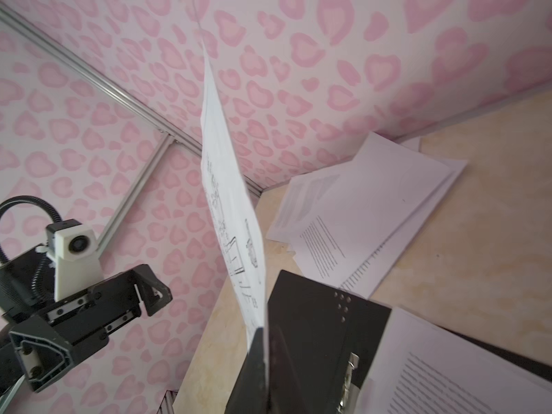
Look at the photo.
Measured from the camera, the spot at (135, 79) is 678 mm away.
In this photo, of the spot at (275, 125) and the spot at (357, 315), the more distant one is the spot at (275, 125).
The photo places the spot at (30, 245) at a depth of 613 mm.
The camera sees the spot at (506, 369) at a depth of 217 mm.
The z-distance from the camera to the spot at (164, 104) is 730 mm.
From the lens, the spot at (98, 52) is about 638 mm away.
